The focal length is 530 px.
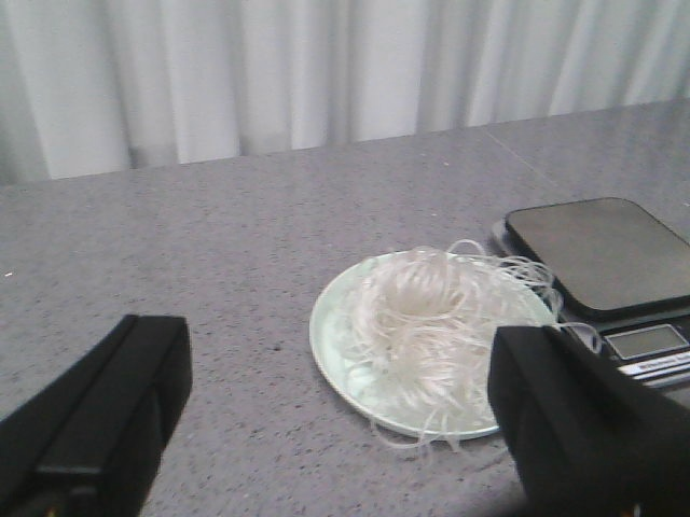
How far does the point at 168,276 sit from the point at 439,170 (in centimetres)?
34.4

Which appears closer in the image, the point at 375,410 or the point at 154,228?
the point at 375,410

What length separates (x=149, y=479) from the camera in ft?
0.281

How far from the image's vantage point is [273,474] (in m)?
0.322

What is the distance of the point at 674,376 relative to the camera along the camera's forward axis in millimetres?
358

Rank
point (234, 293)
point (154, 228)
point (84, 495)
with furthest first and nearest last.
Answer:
point (154, 228) → point (234, 293) → point (84, 495)

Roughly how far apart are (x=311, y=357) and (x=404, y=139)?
411mm

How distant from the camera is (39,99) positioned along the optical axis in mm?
587

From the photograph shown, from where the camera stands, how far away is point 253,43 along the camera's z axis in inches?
25.59

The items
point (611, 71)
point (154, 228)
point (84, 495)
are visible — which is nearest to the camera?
point (84, 495)

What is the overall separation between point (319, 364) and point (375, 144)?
1.347 ft

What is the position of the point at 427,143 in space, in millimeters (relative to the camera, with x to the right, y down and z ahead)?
(110, -123, 716)

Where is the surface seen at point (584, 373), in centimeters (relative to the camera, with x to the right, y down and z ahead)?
(3.9, 2.3, 8.7)

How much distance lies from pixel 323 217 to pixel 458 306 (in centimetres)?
25.1

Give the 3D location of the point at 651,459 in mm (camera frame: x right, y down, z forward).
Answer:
(41, 30, 71)

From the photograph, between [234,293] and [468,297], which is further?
[234,293]

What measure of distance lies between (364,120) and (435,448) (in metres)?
0.502

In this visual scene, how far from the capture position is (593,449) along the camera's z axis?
2.91 inches

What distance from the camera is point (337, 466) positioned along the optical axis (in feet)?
1.067

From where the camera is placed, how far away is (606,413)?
0.263ft

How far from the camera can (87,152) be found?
63.6 centimetres

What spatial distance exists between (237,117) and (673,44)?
2.155 feet
